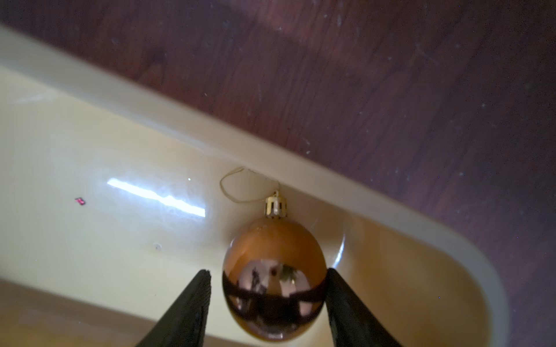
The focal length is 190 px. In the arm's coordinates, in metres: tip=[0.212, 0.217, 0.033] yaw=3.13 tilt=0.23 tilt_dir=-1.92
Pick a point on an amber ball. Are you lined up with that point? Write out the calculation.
Amber ball: at (275, 264)
Spot straight below the gripper: (270, 281)
Gap right in the image ≈ 0.001 m
Gap up in the image ≈ 0.020 m
Image right, in the arm's axes = (cos(yaw), sin(yaw)) = (cos(3.13), sin(3.13)) = (-1.000, 0.012)
Image up, in the arm's axes = (-sin(yaw), cos(yaw)) = (-0.012, -1.000)
Move = gap right × image right + gap up × image up = 0.001 × (-1.000, 0.012) + 0.020 × (-0.012, -1.000) = (-0.001, -0.020) m
Target = tip + move = (0.212, 0.217) + (-0.001, -0.020) = (0.211, 0.197) m
Distance to move = √((-0.001)² + (-0.020)²) = 0.02002 m
Lined up (within 0.02 m)? 0.02002 ≥ 0.02, so no
